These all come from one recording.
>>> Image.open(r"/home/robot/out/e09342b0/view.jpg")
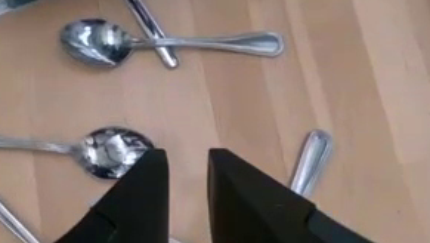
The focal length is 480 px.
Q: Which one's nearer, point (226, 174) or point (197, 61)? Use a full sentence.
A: From the camera's viewpoint, the closer of point (226, 174) and point (197, 61) is point (226, 174).
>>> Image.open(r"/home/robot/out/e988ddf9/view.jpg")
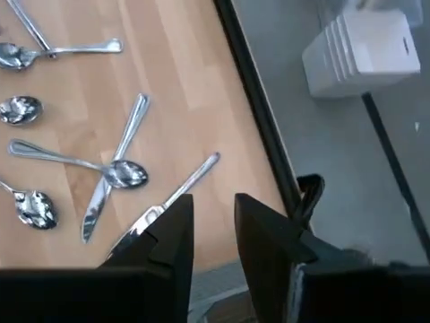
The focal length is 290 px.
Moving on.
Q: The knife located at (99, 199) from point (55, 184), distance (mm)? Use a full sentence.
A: The 3D distance between the knife located at (99, 199) and point (55, 184) comes to 58 millimeters.
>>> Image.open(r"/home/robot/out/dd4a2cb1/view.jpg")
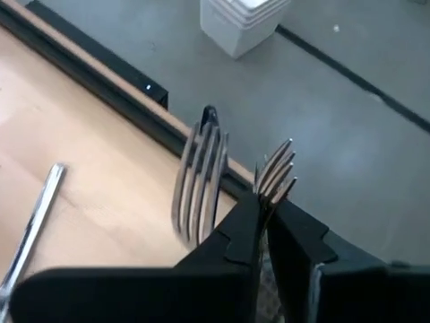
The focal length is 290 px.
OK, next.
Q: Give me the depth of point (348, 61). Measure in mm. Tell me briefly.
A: The scene depth at point (348, 61) is 1616 millimeters.
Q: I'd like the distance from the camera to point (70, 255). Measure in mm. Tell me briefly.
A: Point (70, 255) has a depth from the camera of 266 millimeters.
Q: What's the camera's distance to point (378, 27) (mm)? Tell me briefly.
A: Measured from the camera, point (378, 27) is 1777 millimeters away.
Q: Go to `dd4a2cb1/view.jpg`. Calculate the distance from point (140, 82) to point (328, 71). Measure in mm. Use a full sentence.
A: The direct distance between point (140, 82) and point (328, 71) works out to 1172 millimeters.
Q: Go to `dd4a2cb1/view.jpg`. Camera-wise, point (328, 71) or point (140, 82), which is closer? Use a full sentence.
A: Comparing point (328, 71) and point (140, 82), the smaller distance from the camera belongs to point (140, 82).
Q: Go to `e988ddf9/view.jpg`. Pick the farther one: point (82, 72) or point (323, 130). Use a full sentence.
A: When point (82, 72) and point (323, 130) are compared by camera distance, the farther is point (323, 130).
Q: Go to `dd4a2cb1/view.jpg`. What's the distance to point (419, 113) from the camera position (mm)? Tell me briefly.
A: Point (419, 113) sits 1540 millimeters from the camera.
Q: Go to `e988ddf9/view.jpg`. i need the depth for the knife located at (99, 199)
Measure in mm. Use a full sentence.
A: The knife located at (99, 199) has a depth from the camera of 367 millimeters.
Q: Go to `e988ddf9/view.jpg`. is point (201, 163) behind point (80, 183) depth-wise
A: Yes.
